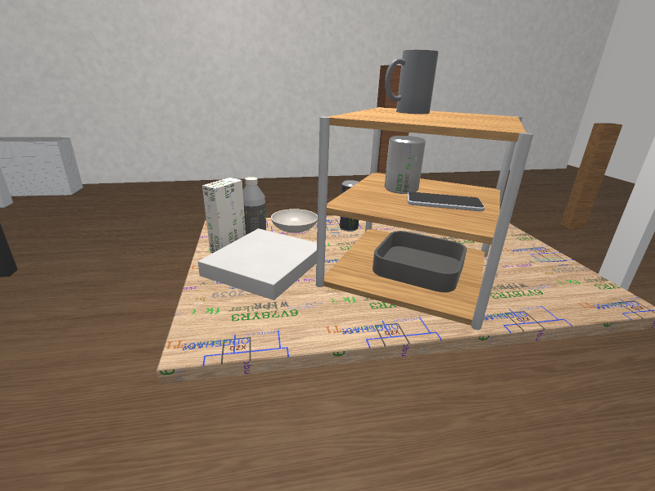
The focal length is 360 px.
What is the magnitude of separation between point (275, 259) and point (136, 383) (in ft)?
3.09

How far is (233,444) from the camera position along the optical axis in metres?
1.10

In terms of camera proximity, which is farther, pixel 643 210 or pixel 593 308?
pixel 643 210

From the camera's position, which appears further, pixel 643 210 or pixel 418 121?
pixel 643 210

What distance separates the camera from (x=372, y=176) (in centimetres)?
88.4

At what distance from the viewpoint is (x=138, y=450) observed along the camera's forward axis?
1.08 metres

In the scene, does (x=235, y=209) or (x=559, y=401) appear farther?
(x=559, y=401)

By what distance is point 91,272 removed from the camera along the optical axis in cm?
200.8

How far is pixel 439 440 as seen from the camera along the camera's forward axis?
44.91 inches

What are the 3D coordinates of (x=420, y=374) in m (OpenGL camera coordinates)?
(0.364, -0.506, -1.397)

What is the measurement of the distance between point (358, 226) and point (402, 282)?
31.2 centimetres

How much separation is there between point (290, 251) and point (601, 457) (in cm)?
118.1

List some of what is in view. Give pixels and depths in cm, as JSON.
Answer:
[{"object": "bowl", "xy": [294, 219], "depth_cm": 103.7}, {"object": "bottle", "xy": [254, 206], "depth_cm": 88.5}, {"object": "can", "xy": [404, 164], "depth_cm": 72.4}, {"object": "mug", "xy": [413, 81], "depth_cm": 69.5}]

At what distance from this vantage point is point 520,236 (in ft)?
3.31

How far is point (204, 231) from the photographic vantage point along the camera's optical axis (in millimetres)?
963

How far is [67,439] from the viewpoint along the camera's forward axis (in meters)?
1.10

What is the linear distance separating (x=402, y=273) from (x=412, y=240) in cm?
16.8

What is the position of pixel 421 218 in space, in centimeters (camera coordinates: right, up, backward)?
(16.4, 4.8, -62.4)
